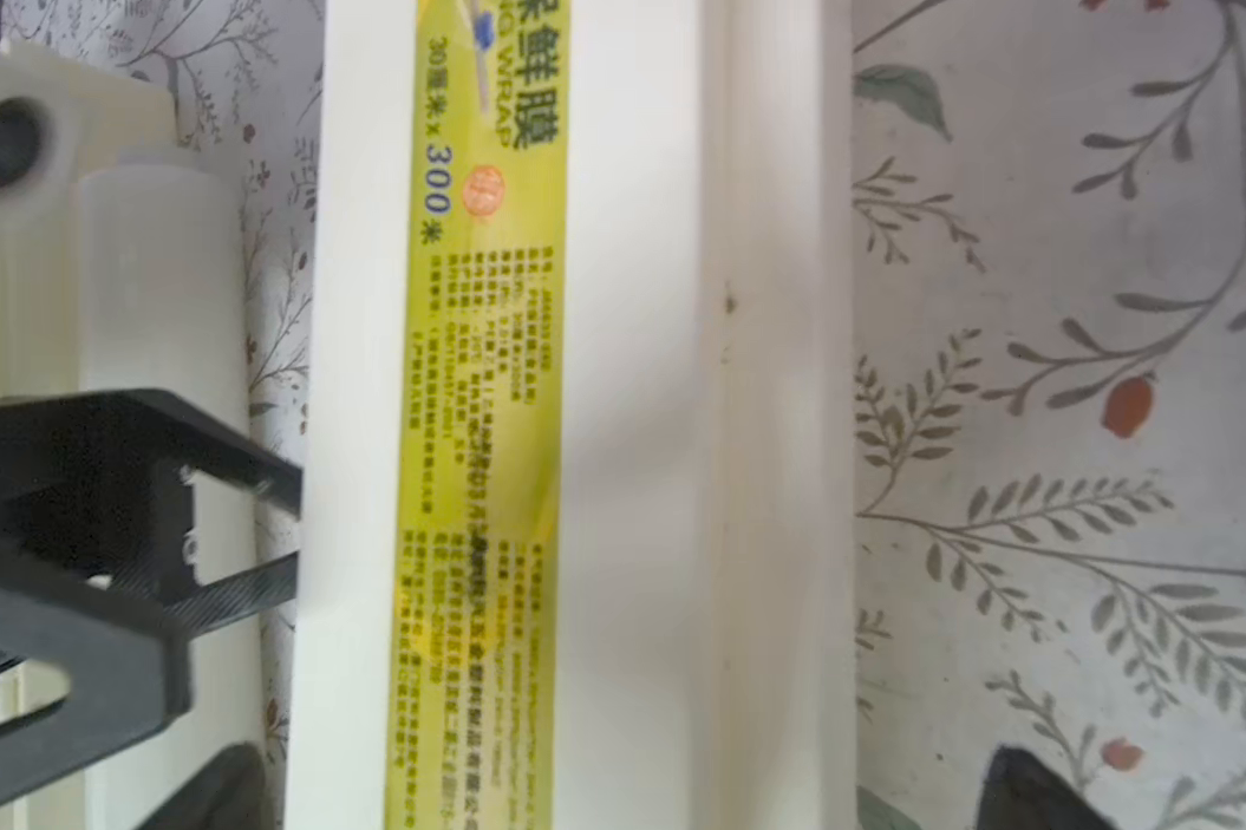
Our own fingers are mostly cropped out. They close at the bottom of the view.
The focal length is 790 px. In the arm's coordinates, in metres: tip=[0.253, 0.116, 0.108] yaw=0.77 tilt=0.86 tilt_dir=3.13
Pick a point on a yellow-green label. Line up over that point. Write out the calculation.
Yellow-green label: pixel (474, 635)
Where the gripper would land: (760, 730)
Error right in the image ≈ -0.048 m
Error up in the image ≈ 0.008 m
Image right, in the arm's axes = (cos(yaw), sin(yaw)) = (cos(0.77), sin(0.77)) = (0.718, 0.696)
Image up, in the arm's axes = (-sin(yaw), cos(yaw)) = (-0.696, 0.718)
Move = error right × image right + error up × image up = -0.048 × (0.718, 0.696) + 0.008 × (-0.696, 0.718) = (-0.040, -0.028) m
New position = tip + move = (0.253, 0.116) + (-0.040, -0.028) = (0.213, 0.088) m
Distance to move = √((-0.040)² + (-0.028)²) = 0.049 m
Already lined up (within 0.02 m)? 0.049 ≥ 0.02, so no
